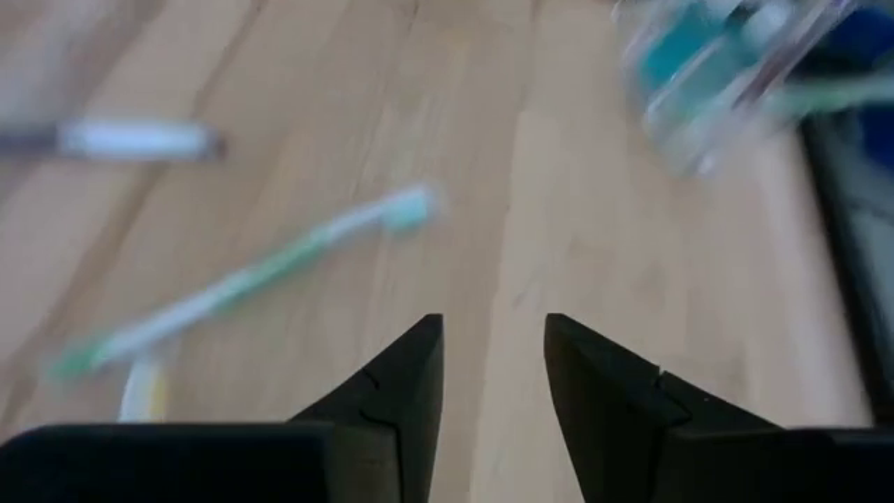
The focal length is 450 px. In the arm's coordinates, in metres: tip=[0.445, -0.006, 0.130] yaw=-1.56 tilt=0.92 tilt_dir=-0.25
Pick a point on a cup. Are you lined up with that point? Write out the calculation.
Cup: pixel (727, 56)
Spot straight below the gripper: (388, 418)
Gap right in the image ≈ 0.226 m
Gap up in the image ≈ 0.262 m
Image right, in the arm's axes = (cos(yaw), sin(yaw)) = (cos(-1.56), sin(-1.56)) = (0.011, -1.000)
Image up, in the arm's axes = (-sin(yaw), cos(yaw)) = (1.000, 0.011)
Move = gap right · image right + gap up · image up = 0.226 · (0.011, -1.000) + 0.262 · (1.000, 0.011) = (0.264, -0.223) m
New position = tip + move = (0.445, -0.006) + (0.264, -0.223) = (0.709, -0.229) m
Distance to move = √(0.264² + (-0.223)²) = 0.346 m
Lined up (within 0.02 m)? 0.346 ≥ 0.02, so no
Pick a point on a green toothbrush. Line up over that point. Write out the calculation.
Green toothbrush: pixel (252, 280)
Spot straight below the gripper: (388, 418)
Gap right in the image ≈ -0.071 m
Gap up in the image ≈ 0.059 m
Image right, in the arm's axes = (cos(yaw), sin(yaw)) = (cos(-1.56), sin(-1.56)) = (0.011, -1.000)
Image up, in the arm's axes = (-sin(yaw), cos(yaw)) = (1.000, 0.011)
Move = gap right · image right + gap up · image up = -0.071 · (0.011, -1.000) + 0.059 · (1.000, 0.011) = (0.058, 0.072) m
New position = tip + move = (0.445, -0.006) + (0.058, 0.072) = (0.503, 0.066) m
Distance to move = √(0.058² + 0.072²) = 0.092 m
Lined up before moving (within 0.02 m)? 0.092 ≥ 0.02, so no
